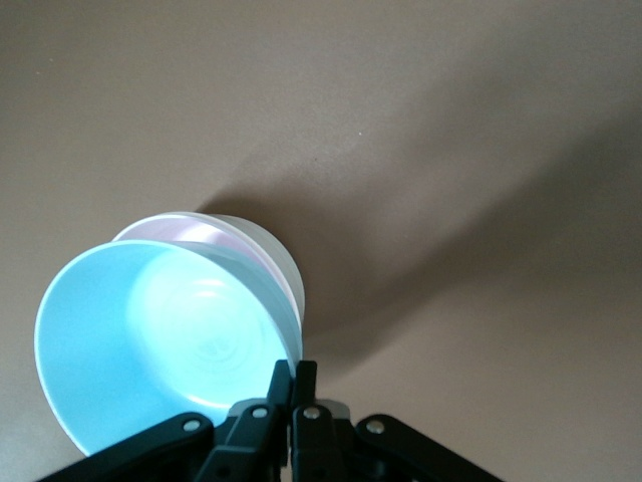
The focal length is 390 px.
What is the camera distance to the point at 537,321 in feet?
0.68

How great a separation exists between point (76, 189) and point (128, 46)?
0.333 ft

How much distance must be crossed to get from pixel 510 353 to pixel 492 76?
147 millimetres

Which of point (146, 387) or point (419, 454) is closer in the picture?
point (419, 454)

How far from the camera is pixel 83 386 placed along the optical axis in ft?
0.57

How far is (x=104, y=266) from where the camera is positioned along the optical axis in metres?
0.17

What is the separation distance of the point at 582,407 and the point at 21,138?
389 millimetres

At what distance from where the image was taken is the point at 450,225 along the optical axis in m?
0.21

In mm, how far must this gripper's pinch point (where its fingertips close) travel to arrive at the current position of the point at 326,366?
87

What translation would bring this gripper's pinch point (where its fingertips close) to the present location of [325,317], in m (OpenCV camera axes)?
(0.012, -0.013, 0.076)

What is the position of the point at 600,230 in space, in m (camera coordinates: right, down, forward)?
(0.136, -0.006, 0.190)

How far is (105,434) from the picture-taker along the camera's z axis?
0.565ft

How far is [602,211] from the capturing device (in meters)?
0.19

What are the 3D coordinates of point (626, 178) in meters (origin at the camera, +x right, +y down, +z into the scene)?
(0.143, -0.030, 0.181)

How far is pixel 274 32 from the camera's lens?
0.21 m

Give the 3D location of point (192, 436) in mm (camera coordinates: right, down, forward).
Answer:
(-36, 53, 105)

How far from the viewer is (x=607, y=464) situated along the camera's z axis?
0.22 m

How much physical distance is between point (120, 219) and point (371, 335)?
0.18 meters

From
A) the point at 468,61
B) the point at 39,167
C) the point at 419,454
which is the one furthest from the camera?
the point at 39,167

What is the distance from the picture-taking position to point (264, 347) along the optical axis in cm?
19.9

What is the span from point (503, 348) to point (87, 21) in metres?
0.31

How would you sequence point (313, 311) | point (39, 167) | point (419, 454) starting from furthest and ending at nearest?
point (39, 167)
point (313, 311)
point (419, 454)

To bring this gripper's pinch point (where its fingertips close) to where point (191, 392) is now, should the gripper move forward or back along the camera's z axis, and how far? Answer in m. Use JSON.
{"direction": "forward", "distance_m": 0.041}

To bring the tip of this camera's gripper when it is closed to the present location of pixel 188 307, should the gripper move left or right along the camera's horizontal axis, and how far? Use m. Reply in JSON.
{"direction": "left", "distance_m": 0.059}

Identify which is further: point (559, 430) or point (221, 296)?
point (559, 430)

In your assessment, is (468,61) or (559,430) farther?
(559,430)

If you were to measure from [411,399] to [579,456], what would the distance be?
0.10 meters
